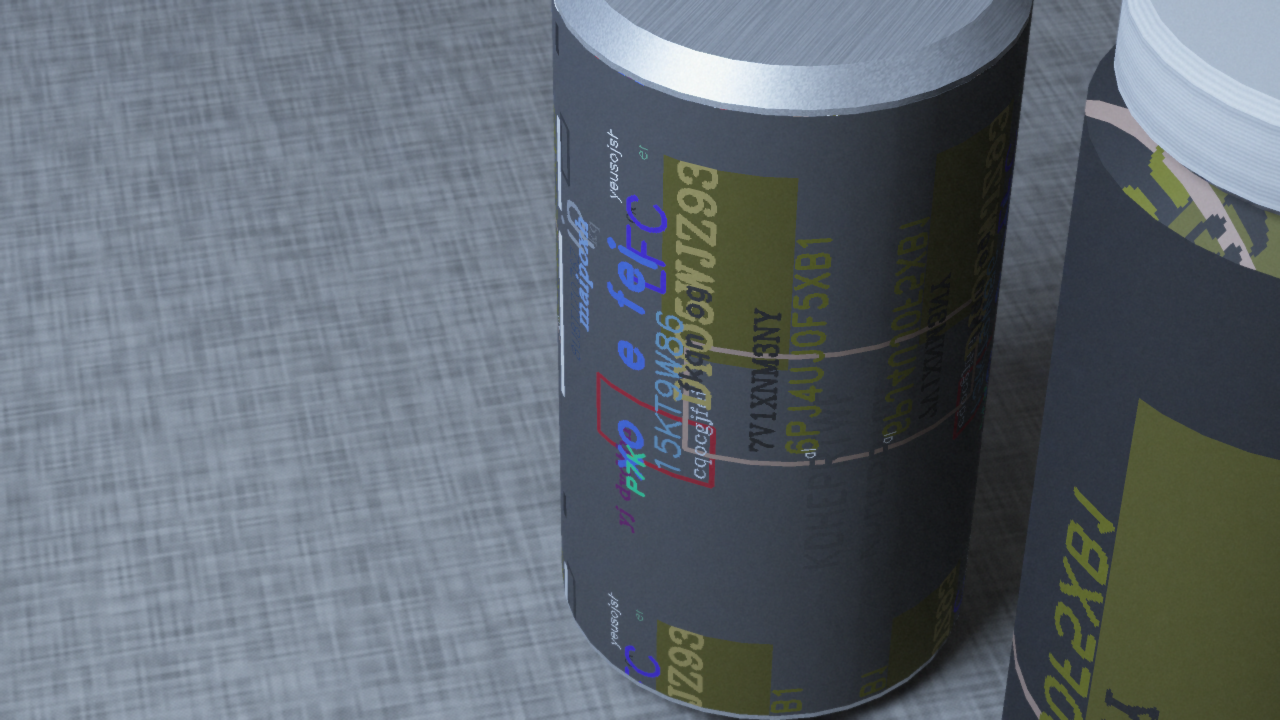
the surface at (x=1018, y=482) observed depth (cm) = 45.7
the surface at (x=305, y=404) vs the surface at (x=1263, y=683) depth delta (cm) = 13.1
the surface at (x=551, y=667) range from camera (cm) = 42.2
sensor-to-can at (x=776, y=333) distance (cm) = 35.9
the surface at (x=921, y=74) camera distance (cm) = 33.9
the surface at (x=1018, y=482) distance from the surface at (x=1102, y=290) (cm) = 13.4
